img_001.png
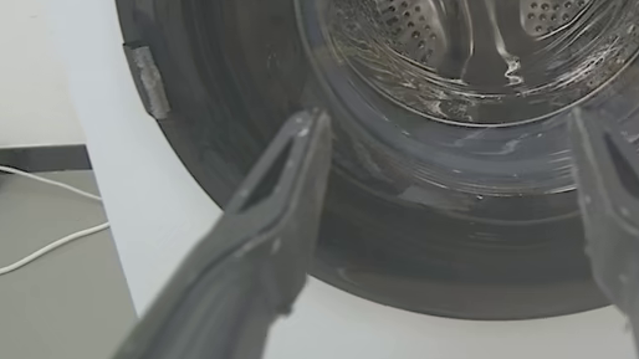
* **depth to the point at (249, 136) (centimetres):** 41.5
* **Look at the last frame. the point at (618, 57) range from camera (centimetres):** 42.7
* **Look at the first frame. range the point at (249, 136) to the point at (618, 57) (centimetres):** 27.8
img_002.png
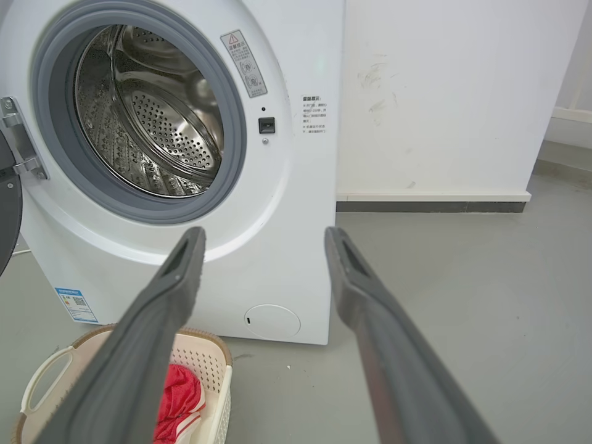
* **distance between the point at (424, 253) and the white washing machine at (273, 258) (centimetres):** 59.1
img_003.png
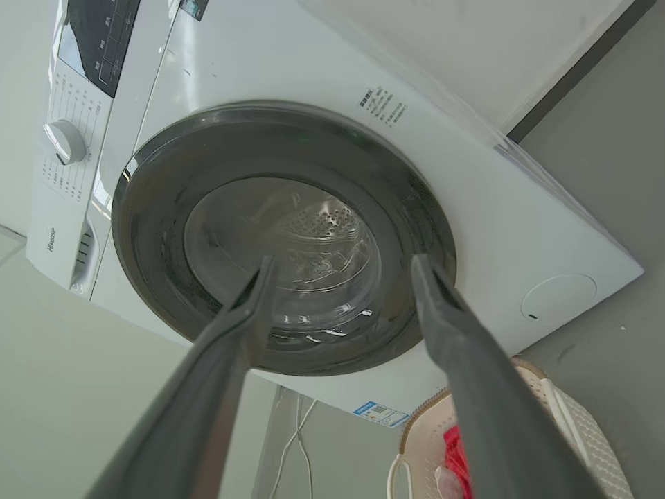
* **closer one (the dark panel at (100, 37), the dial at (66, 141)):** dark panel
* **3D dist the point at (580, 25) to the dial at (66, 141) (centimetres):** 107.7
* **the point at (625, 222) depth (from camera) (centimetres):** 58.7
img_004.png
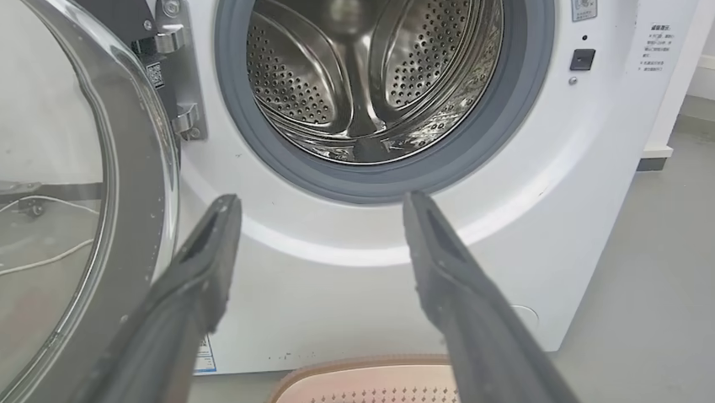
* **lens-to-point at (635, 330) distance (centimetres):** 76.1
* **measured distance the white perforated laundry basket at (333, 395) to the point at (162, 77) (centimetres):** 41.4
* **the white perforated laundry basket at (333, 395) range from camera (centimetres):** 51.8
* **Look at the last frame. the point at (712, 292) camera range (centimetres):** 83.9
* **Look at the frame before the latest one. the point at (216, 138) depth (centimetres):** 37.8
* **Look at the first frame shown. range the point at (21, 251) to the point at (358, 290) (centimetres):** 73.4
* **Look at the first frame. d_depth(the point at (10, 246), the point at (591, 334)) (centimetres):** 52.8
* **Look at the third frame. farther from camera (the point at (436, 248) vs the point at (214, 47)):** point at (436, 248)
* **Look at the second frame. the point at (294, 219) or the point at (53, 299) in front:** point at (294, 219)
